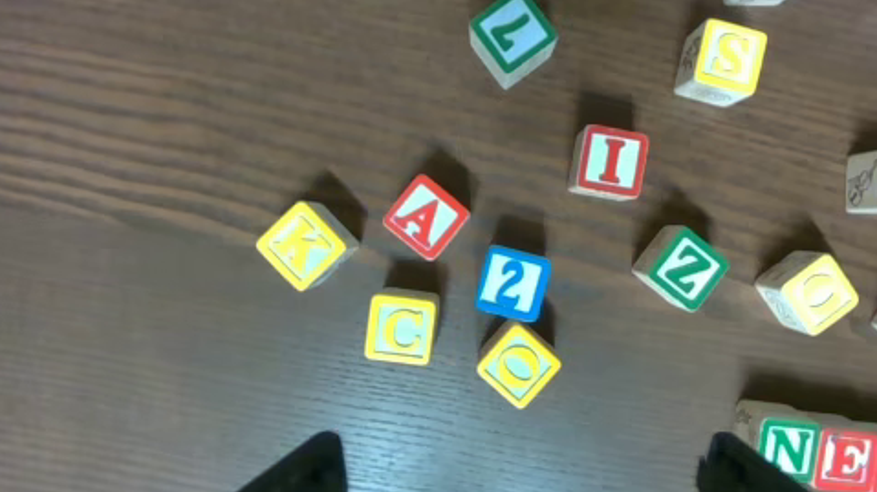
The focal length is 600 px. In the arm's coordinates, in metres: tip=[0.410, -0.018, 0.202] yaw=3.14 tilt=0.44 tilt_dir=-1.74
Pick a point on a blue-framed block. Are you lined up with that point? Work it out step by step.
Blue-framed block: at (491, 308)
Where the gripper would land: (484, 313)
Gap right in the picture ~ 0.002 m
Gap up in the picture ~ 0.006 m
Picture right, in the arm's axes = (cos(yaw), sin(yaw)) = (cos(3.14), sin(3.14)) = (-1.000, 0.002)
Picture up, in the arm's axes = (-sin(yaw), cos(yaw)) = (-0.002, -1.000)
Move = gap right * picture right + gap up * picture up = 0.002 * (-1.000, 0.002) + 0.006 * (-0.002, -1.000) = (-0.002, -0.006) m
Target = tip + move = (0.410, -0.018) + (-0.002, -0.006) = (0.408, -0.024) m
Distance to move = sqrt((-0.002)**2 + (-0.006)**2) = 0.006 m
Lined up (within 0.02 m)? 0.006 < 0.02, so yes
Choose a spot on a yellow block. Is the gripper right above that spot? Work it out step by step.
Yellow block: at (520, 364)
Where the gripper would land: (484, 313)
Gap right in the picture ~ 0.016 m
Gap up in the picture ~ -0.020 m
Picture right, in the arm's axes = (cos(yaw), sin(yaw)) = (cos(3.14), sin(3.14)) = (-1.000, 0.002)
Picture up, in the arm's axes = (-sin(yaw), cos(yaw)) = (-0.002, -1.000)
Move = gap right * picture right + gap up * picture up = 0.016 * (-1.000, 0.002) + (-0.020) * (-0.002, -1.000) = (-0.016, 0.020) m
Target = tip + move = (0.410, -0.018) + (-0.016, 0.020) = (0.394, 0.002) m
Distance to move = sqrt((-0.016)**2 + 0.020**2) = 0.026 m
Lined up (within 0.02 m)? 0.026 >= 0.02, so no
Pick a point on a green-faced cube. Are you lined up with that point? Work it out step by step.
Green-faced cube: at (511, 33)
Where the gripper would land: (484, 313)
Gap right in the picture ~ 0.010 m
Gap up in the picture ~ 0.131 m
Picture right, in the arm's axes = (cos(yaw), sin(yaw)) = (cos(3.14), sin(3.14)) = (-1.000, 0.002)
Picture up, in the arm's axes = (-sin(yaw), cos(yaw)) = (-0.002, -1.000)
Move = gap right * picture right + gap up * picture up = 0.010 * (-1.000, 0.002) + 0.131 * (-0.002, -1.000) = (-0.010, -0.131) m
Target = tip + move = (0.410, -0.018) + (-0.010, -0.131) = (0.400, -0.149) m
Distance to move = sqrt((-0.010)**2 + (-0.131)**2) = 0.131 m
Lined up (within 0.02 m)? 0.131 >= 0.02, so no
